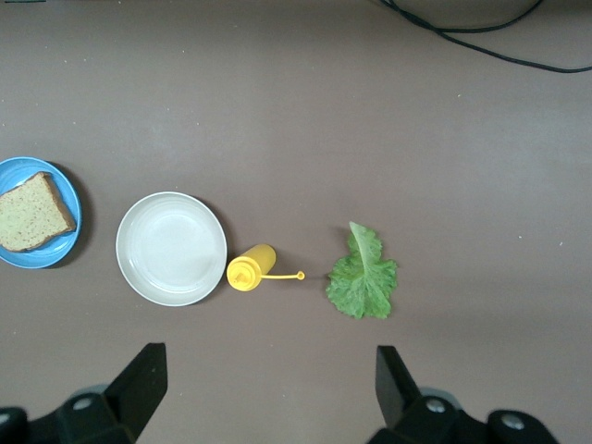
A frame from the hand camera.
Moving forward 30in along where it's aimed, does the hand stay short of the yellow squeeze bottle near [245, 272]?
no

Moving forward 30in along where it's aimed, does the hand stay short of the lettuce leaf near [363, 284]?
no

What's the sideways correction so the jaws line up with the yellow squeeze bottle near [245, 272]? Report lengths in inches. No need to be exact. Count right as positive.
-2

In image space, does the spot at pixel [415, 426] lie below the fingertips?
yes

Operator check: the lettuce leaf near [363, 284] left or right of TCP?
right

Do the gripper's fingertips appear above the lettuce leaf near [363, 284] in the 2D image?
no

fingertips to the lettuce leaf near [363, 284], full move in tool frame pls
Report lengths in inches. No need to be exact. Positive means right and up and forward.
[5, -4, 17]

